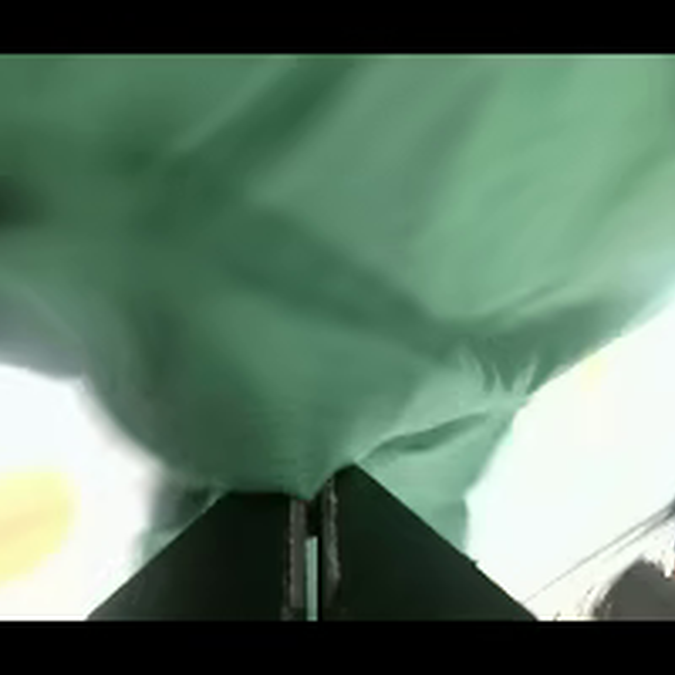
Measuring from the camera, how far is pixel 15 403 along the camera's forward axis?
170mm

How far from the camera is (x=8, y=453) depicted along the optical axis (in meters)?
0.176

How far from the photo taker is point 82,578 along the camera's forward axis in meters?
0.213

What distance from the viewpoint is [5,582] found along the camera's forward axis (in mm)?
195

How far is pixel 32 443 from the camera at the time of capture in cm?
17.8

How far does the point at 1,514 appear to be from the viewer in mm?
183
